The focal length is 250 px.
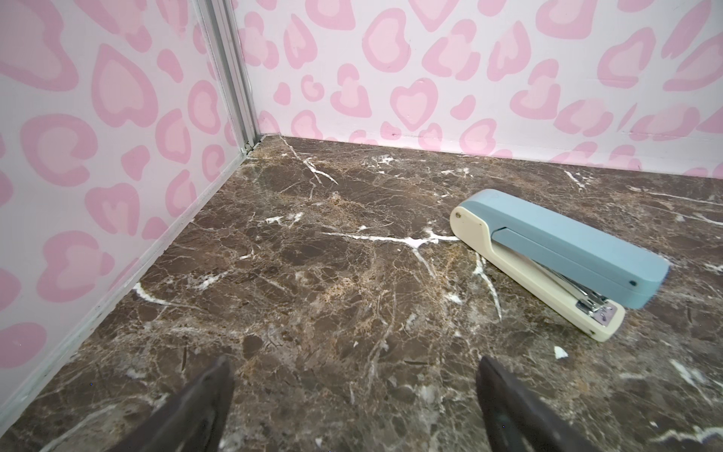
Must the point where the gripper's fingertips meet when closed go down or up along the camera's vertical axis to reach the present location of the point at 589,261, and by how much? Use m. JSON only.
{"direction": "up", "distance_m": 0.026}

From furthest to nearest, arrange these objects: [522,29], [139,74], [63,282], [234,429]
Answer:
[522,29] > [139,74] > [63,282] > [234,429]

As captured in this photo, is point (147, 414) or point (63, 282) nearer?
point (147, 414)

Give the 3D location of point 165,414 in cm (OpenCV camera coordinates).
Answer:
(-4.9, 4.6, 6.6)

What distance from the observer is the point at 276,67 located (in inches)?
16.15

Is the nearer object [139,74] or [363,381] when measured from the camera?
[363,381]

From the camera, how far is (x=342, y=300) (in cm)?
22.6

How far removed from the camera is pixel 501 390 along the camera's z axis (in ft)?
0.259

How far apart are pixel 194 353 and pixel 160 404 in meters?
0.033

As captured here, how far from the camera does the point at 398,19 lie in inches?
13.61

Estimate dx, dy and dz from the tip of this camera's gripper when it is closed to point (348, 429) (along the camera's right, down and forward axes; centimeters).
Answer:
(-0.1, 7.1, 6.8)

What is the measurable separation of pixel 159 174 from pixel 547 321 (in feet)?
1.466

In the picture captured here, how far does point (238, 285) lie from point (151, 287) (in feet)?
0.261

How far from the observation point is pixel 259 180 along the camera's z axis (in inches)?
13.86

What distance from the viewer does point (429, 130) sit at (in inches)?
16.88

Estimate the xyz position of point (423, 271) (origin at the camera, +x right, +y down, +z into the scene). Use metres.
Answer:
(0.070, 0.041, 0.248)

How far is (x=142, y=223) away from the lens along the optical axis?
31.1cm

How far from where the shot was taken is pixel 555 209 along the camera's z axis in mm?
314

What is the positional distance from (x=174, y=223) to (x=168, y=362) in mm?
223

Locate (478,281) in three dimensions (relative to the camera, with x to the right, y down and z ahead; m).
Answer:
(0.120, 0.049, 0.239)

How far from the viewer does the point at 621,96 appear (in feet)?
1.167

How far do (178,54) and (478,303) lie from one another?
17.64 inches

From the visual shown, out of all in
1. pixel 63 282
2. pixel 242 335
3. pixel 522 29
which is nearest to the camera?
pixel 242 335

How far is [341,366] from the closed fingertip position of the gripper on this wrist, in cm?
10.5

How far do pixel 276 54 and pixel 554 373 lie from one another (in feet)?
1.614

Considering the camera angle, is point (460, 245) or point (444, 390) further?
point (460, 245)

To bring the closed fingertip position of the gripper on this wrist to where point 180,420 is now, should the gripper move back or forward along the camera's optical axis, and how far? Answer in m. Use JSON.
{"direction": "back", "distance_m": 0.027}
